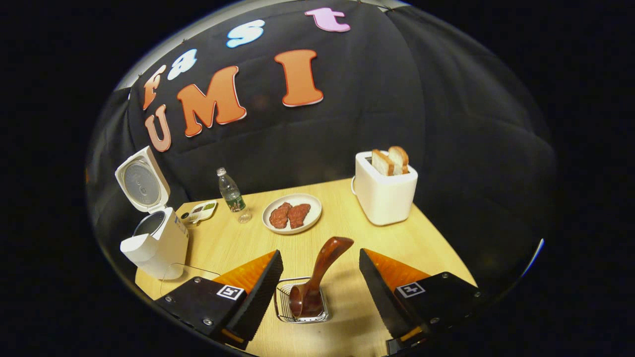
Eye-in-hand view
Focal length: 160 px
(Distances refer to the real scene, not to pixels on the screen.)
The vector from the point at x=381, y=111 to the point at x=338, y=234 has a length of 559 mm.
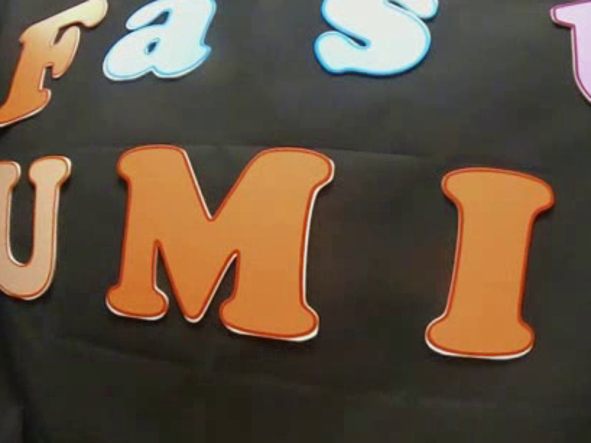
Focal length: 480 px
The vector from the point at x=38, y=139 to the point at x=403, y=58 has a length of 652 mm.
